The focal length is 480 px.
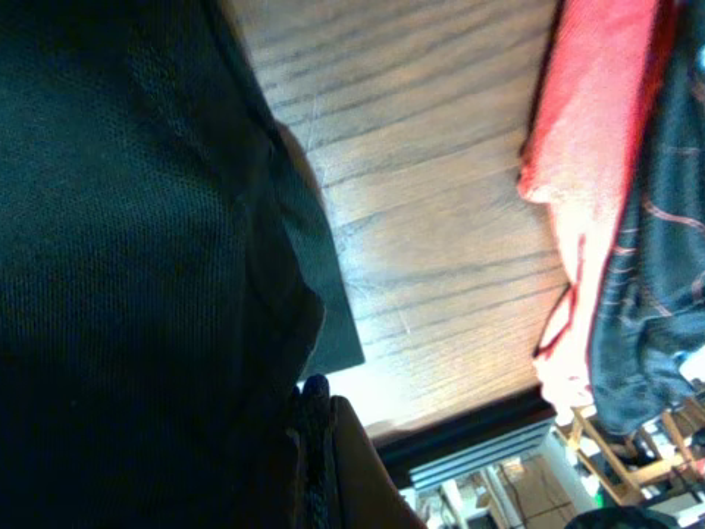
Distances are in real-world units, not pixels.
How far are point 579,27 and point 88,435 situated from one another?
0.152 m

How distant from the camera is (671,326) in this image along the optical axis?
0.611 ft

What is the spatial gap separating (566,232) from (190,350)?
0.443 feet

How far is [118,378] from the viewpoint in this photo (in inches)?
4.23

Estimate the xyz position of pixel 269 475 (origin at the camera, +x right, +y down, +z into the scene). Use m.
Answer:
(-0.012, 0.029, 0.066)

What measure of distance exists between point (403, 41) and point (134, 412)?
0.108 meters

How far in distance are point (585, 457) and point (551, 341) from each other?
8.885 ft

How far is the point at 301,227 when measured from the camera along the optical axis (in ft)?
0.467

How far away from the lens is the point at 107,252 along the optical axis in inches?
4.04

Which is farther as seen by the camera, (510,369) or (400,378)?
(510,369)

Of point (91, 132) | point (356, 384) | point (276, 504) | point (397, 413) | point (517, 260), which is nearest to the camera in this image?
point (276, 504)

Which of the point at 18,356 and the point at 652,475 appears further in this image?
the point at 652,475

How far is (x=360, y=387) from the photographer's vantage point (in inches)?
9.34

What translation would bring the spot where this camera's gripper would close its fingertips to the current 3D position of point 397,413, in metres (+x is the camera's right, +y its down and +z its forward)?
(0.034, 0.051, 0.182)

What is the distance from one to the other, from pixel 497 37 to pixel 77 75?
98mm

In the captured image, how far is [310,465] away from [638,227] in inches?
5.52

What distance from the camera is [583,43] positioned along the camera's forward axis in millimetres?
121

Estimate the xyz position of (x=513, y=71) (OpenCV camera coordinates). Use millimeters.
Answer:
(43, -52, 131)

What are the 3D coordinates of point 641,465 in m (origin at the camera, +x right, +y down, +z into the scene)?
(1.362, 0.951, 2.372)

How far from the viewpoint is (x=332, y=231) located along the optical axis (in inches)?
5.93

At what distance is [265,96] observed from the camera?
0.110 meters

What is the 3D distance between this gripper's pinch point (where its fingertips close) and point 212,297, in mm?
38

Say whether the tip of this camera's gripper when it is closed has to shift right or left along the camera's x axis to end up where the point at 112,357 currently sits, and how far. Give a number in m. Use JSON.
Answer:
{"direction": "left", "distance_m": 0.048}

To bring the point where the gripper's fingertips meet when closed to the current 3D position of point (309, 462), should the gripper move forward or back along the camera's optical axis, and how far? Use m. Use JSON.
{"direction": "back", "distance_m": 0.023}

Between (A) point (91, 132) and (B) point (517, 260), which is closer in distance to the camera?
(A) point (91, 132)

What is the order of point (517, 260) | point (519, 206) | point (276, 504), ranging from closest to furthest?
point (276, 504)
point (519, 206)
point (517, 260)

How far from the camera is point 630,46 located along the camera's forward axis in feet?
0.400
